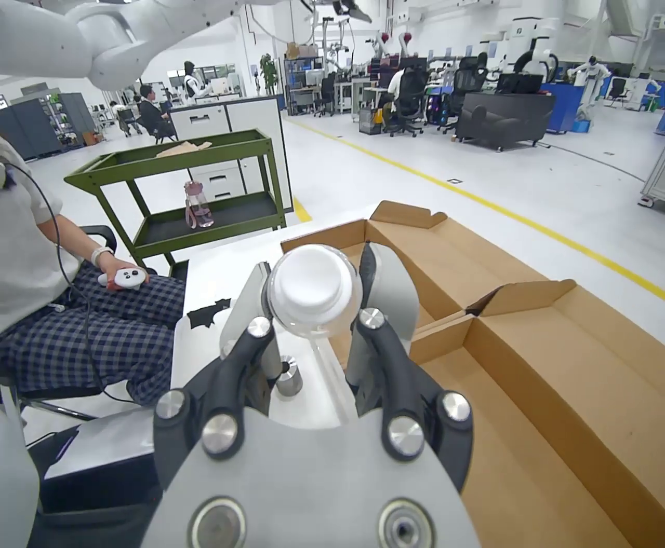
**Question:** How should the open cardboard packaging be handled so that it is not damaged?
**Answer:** Gently, without crushing or bending its flaps.

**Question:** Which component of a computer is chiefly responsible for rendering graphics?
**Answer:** The graphics processing unit (GPU).

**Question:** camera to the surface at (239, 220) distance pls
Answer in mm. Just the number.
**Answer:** 1200

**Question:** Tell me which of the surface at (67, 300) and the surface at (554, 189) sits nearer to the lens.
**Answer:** surface at (67, 300)

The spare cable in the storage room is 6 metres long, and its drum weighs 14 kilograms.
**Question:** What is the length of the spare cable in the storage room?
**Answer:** 6 metres

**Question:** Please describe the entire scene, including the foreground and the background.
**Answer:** A gripper holds a round object with a white top above a white table, beside open cardboard boxes. To the left, a seated person in checked trousers holds a white controller near a green cart. Behind them is a bright, spacious room with desks, office chairs, robotic equipment and several other people.

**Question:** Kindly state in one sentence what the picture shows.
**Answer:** The picture shows a robotic gripper grasping a white-topped object near open cardboard boxes in a large, bright workspace.

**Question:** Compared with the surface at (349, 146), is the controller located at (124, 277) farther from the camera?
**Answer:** No.

